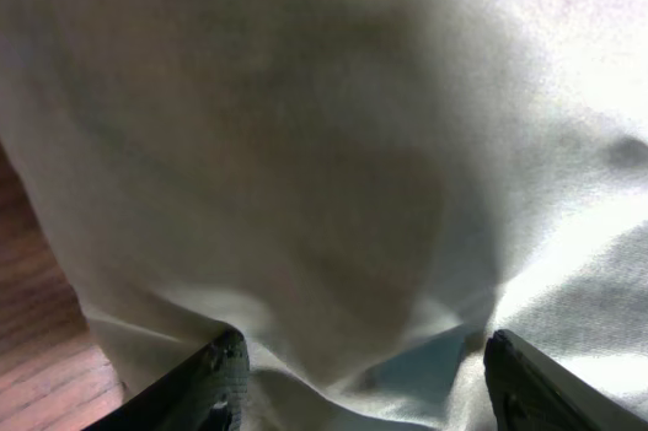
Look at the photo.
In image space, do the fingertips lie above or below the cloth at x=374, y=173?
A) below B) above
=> A)
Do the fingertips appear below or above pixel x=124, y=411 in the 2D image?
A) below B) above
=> B)
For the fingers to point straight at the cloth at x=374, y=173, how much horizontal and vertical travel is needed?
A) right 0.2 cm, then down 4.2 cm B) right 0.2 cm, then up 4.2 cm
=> B)
